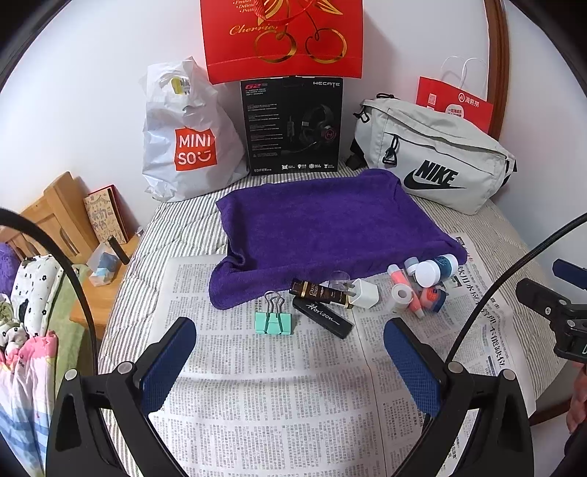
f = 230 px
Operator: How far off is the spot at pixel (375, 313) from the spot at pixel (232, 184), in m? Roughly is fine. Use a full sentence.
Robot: A straight line from the spot at pixel (232, 184) to the spot at pixel (375, 313) would be 0.41 m long.
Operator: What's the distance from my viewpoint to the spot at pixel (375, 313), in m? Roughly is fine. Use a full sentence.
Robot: Measured from the camera, the spot at pixel (375, 313) is 0.26 m away.
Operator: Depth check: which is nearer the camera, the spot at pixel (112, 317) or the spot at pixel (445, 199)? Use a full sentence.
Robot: From the camera's viewpoint, the closer of the spot at pixel (112, 317) and the spot at pixel (445, 199) is the spot at pixel (112, 317).
